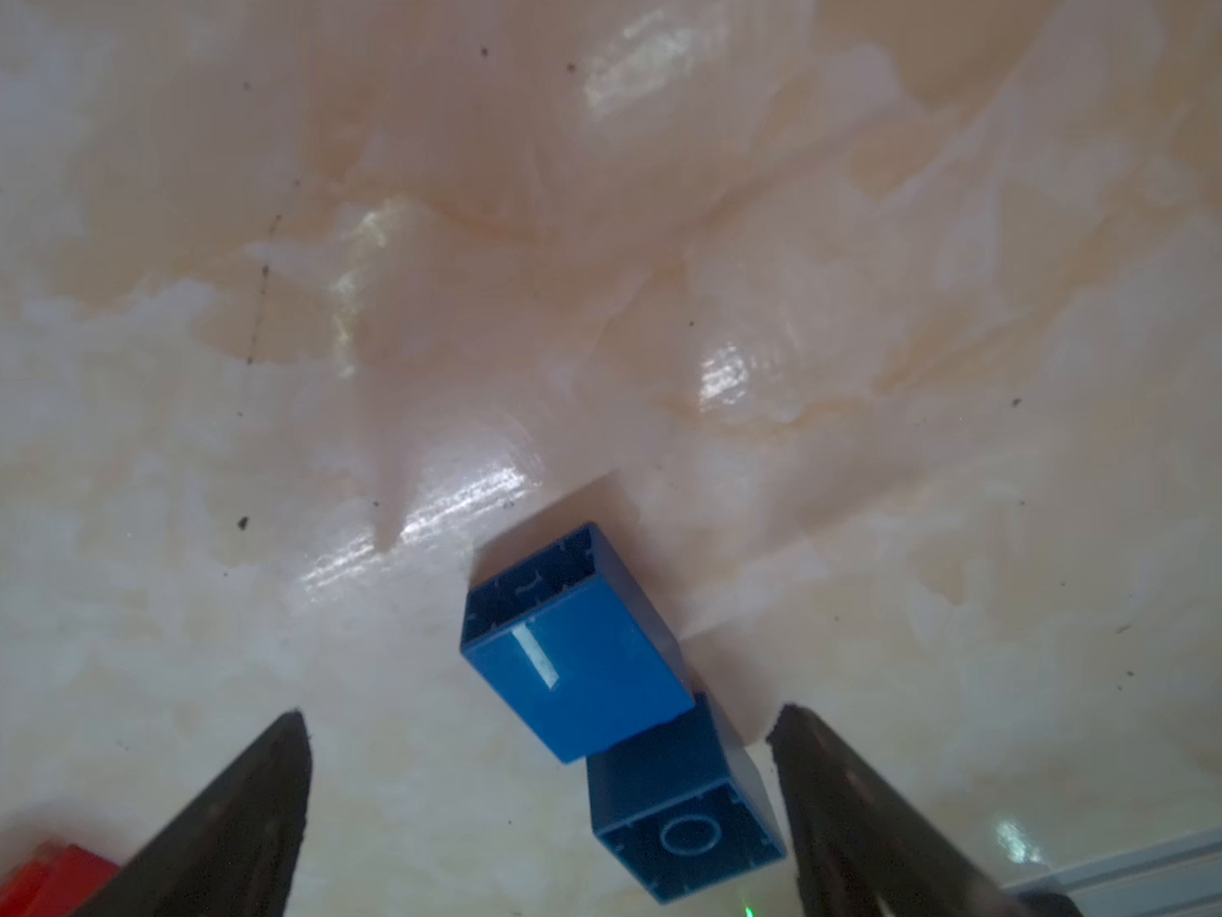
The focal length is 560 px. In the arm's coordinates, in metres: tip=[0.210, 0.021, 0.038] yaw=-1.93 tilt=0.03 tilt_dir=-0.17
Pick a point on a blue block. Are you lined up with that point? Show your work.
Blue block: pixel (570, 645)
Spot straight below the gripper: (535, 668)
Error right in the image ≈ 0.006 m
Error up in the image ≈ 0.006 m
Image right, in the arm's axes = (cos(yaw), sin(yaw)) = (cos(-1.93), sin(-1.93)) = (-0.352, -0.936)
Image up, in the arm's axes = (-sin(yaw), cos(yaw)) = (0.936, -0.352)
Move = error right × image right + error up × image up = 0.006 × (-0.352, -0.936) + 0.006 × (0.936, -0.352) = (0.004, -0.008) m
Target = tip + move = (0.210, 0.021) + (0.004, -0.008) = (0.214, 0.013) m
Length of the move = √(0.004² + (-0.008)²) = 0.009 m
Lined up (within 0.02 m)? 0.009 < 0.02, so yes
